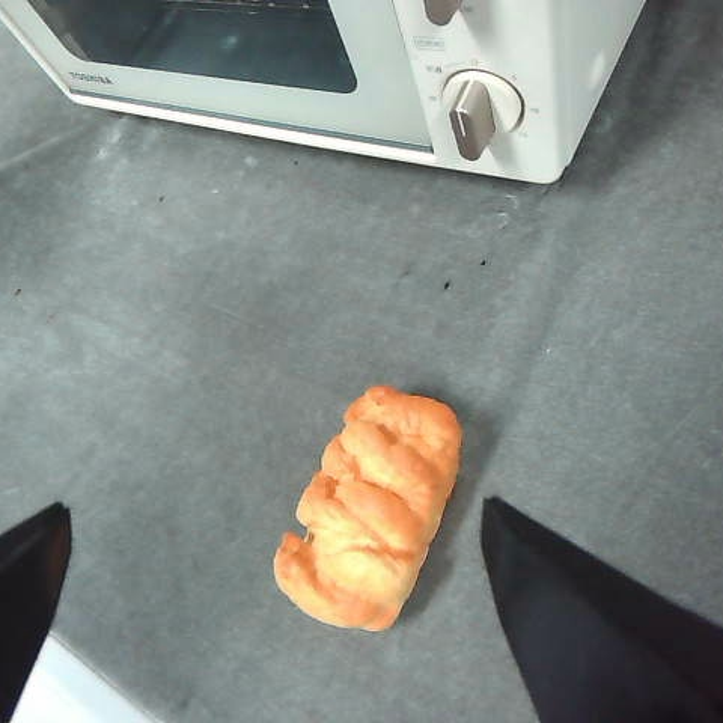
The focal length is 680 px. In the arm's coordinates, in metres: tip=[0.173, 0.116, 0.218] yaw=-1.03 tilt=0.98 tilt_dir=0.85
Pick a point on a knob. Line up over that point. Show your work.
Knob: pixel (485, 106)
Where the gripper would land: (472, 662)
Gap right in the picture ≈ 0.050 m
Gap up in the picture ≈ 0.204 m
Picture right, in the arm's axes = (cos(yaw), sin(yaw)) = (cos(-1.03), sin(-1.03)) = (0.515, -0.857)
Picture up, in the arm's axes = (-sin(yaw), cos(yaw)) = (0.857, 0.515)
Move = gap right × picture right + gap up × picture up = 0.050 × (0.515, -0.857) + 0.204 × (0.857, 0.515) = (0.201, 0.062) m
Target = tip + move = (0.173, 0.116) + (0.201, 0.062) = (0.374, 0.178) m
Distance to move = √(0.201² + 0.062²) = 0.210 m
Already lined up (within 0.02 m)? 0.210 ≥ 0.02, so no
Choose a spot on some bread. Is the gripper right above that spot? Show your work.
Bread: pixel (372, 505)
Where the gripper would land: (472, 662)
Gap right in the picture ≈ -0.026 m
Gap up in the picture ≈ 0.056 m
Picture right, in the arm's axes = (cos(yaw), sin(yaw)) = (cos(-1.03), sin(-1.03)) = (0.515, -0.857)
Picture up, in the arm's axes = (-sin(yaw), cos(yaw)) = (0.857, 0.515)
Move = gap right × picture right + gap up × picture up = -0.026 × (0.515, -0.857) + 0.056 × (0.857, 0.515) = (0.035, 0.051) m
Target = tip + move = (0.173, 0.116) + (0.035, 0.051) = (0.208, 0.167) m
Distance to move = √(0.035² + 0.051²) = 0.062 m
Lined up (within 0.02 m)? 0.062 ≥ 0.02, so no
